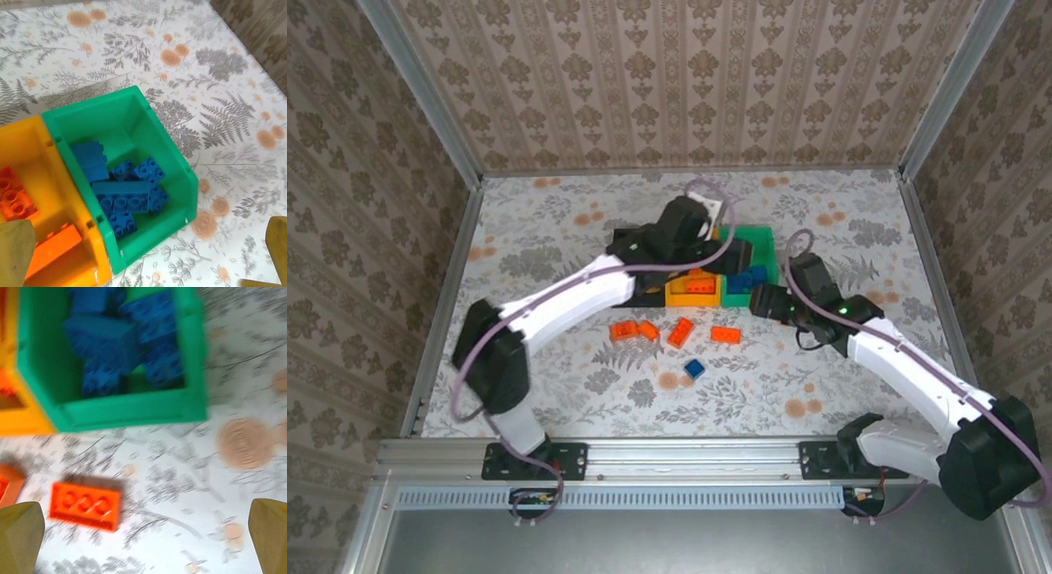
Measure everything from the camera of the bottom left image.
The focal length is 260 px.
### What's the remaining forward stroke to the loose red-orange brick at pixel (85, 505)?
I'd say 3.9 inches.

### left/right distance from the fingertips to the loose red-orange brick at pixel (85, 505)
About 1.9 inches to the left.

